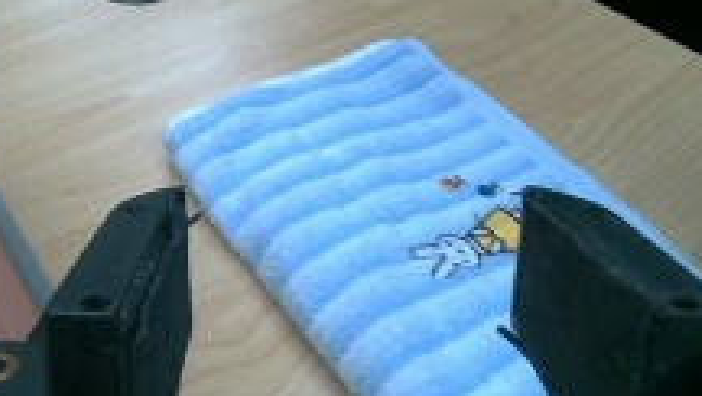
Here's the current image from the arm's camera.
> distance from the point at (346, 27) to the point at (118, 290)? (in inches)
14.9 in.
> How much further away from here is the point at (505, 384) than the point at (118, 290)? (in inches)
6.9 in.
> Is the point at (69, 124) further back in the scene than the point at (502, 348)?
Yes.
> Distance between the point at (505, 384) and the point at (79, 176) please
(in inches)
8.0 in.
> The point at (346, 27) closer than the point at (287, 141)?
No.
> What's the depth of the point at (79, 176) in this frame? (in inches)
12.4 in.
